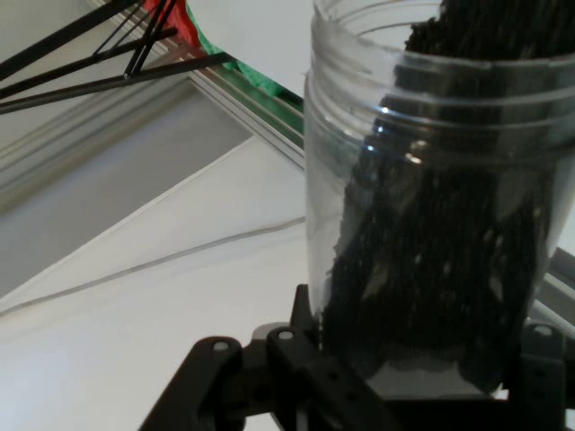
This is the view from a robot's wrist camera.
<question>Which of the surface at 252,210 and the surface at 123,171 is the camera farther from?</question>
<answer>Out of the surface at 252,210 and the surface at 123,171, the one further from the camera is the surface at 123,171.</answer>
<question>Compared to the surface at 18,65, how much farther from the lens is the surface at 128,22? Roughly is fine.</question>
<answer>The extra depth of the surface at 128,22 over the surface at 18,65 is 44 centimeters.</answer>
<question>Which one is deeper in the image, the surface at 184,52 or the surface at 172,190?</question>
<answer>Checking the surface at 172,190 against the surface at 184,52, the farther from the camera turns out to be the surface at 184,52.</answer>
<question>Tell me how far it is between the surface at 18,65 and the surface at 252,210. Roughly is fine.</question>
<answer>The vector from the surface at 18,65 to the surface at 252,210 has a length of 39 centimeters.</answer>
